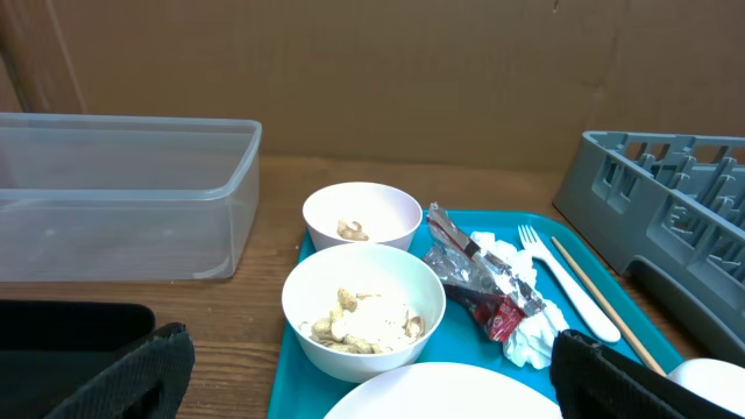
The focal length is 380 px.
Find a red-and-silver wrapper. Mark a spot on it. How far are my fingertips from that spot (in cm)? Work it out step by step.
Where the fingertips would meet: at (370, 344), depth ≈ 9.5 cm
Red-and-silver wrapper: at (501, 300), depth ≈ 28.0 cm
Forward = object depth − fingertip depth = 28.0 − 9.5 = 18.5 cm
Right of the fingertips ≈ 9.5 cm
Down from the fingertips ≈ 3.3 cm
Total distance = √(forward² + right² + down²) = √(18.5² + 9.5² + 3.3²) = 21.1 cm
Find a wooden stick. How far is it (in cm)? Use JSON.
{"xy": [637, 347], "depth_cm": 29.9}
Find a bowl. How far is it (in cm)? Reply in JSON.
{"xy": [368, 268], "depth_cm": 32.8}
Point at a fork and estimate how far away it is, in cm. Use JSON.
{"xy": [594, 315], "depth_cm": 32.6}
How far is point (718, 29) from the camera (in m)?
0.53
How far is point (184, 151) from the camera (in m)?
0.45
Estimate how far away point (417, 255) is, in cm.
39.3
